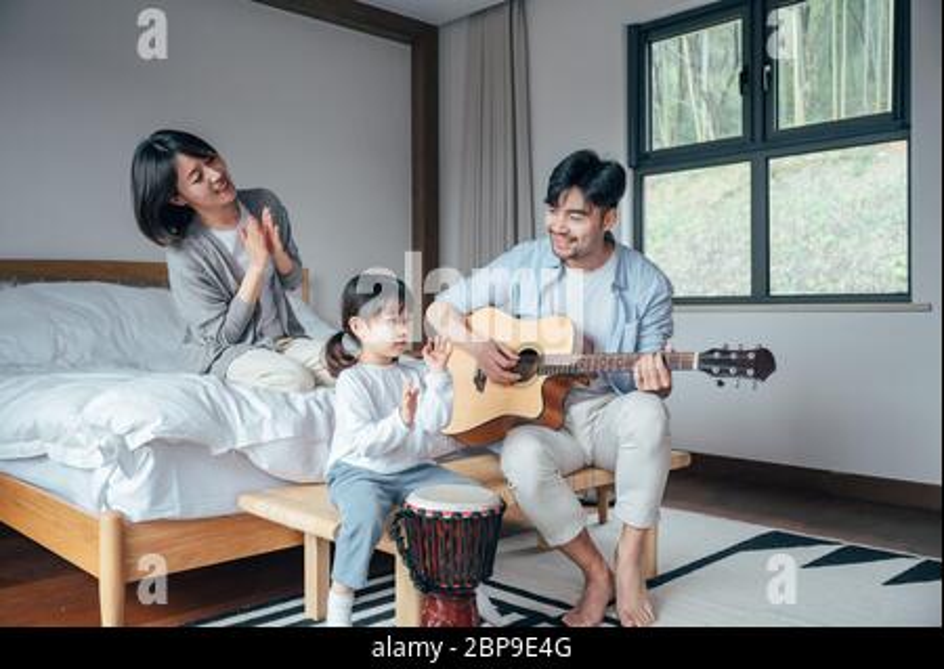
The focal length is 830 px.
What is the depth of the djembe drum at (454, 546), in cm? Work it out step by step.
Opposite edges: (447, 483), (447, 626)
Actual span ~ 27.5 cm
Span in the image = 626 - 483 = 143 px
Depth = focal length * actual span / span in the image = 830 * 27.5 / 143 = 159.6 cm
